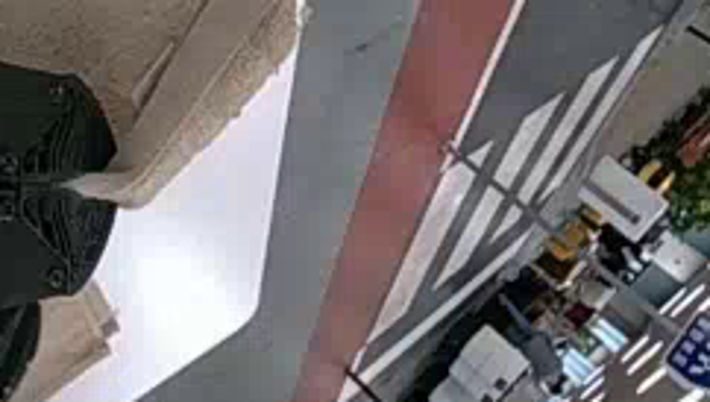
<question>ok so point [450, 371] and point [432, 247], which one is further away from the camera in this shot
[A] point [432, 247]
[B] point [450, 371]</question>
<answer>B</answer>
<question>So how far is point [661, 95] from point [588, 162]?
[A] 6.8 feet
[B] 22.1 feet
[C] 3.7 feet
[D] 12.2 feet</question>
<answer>A</answer>
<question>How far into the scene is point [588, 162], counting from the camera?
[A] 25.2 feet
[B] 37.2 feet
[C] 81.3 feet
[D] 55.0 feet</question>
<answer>A</answer>
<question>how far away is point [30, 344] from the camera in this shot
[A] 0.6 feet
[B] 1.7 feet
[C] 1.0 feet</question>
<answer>B</answer>
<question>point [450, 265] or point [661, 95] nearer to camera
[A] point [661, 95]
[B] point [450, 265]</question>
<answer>B</answer>
